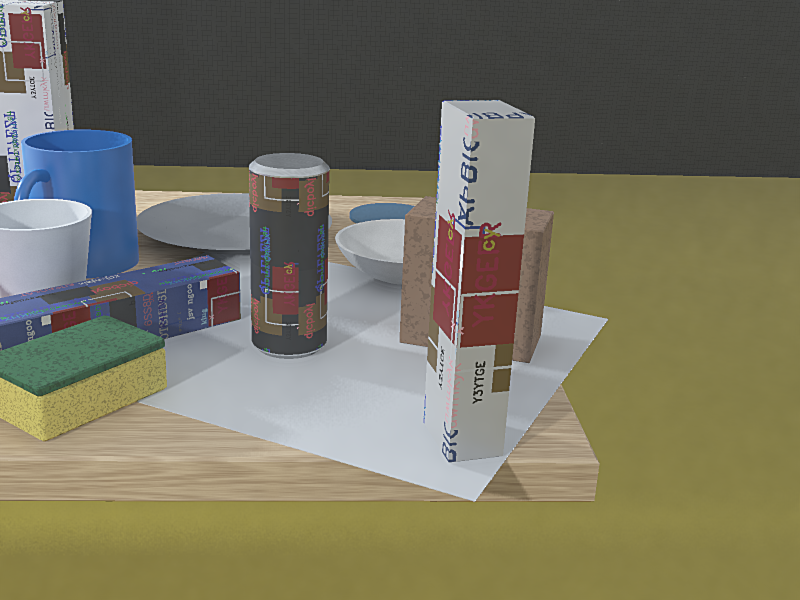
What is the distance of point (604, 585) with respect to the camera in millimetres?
1462

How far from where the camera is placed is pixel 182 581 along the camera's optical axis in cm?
142.8

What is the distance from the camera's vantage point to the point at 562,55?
3771 mm

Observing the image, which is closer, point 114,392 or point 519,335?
point 114,392

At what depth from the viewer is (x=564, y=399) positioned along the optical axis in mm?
617

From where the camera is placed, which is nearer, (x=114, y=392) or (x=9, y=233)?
(x=114, y=392)

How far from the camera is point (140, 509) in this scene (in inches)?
62.82

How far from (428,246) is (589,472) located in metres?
0.20

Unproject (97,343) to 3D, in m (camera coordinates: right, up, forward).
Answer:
(-0.186, -0.027, 0.582)

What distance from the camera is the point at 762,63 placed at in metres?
3.86

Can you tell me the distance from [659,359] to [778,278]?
2.632 feet

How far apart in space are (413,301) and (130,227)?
276 mm

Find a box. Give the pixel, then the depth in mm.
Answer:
(476,274), 497 mm

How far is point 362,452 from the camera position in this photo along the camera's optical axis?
54.4 centimetres

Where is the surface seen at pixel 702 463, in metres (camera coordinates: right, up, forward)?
(0.579, -0.313, 1.814)

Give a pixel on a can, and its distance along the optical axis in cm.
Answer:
(289, 254), 62.3 cm

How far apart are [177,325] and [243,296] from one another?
0.294 feet

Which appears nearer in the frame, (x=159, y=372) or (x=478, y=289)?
(x=478, y=289)

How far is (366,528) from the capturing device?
1573mm
